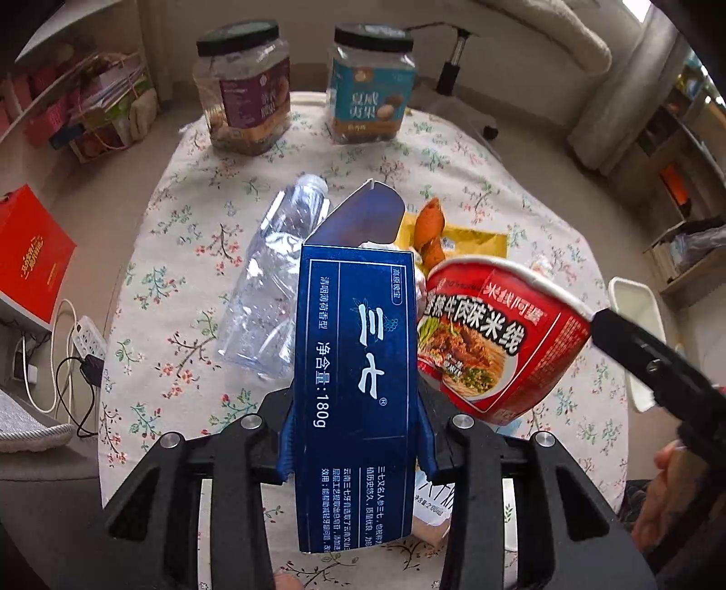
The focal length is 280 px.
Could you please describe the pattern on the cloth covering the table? It has small sprigs of flowers and leaves on a pale background.
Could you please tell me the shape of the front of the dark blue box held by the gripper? A tall rectangle
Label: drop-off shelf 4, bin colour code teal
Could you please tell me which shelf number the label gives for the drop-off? Shelf 4
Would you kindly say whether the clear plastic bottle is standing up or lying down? The clear plastic bottle is lying down on its side.
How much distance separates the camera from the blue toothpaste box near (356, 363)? approximately 8.5 centimeters
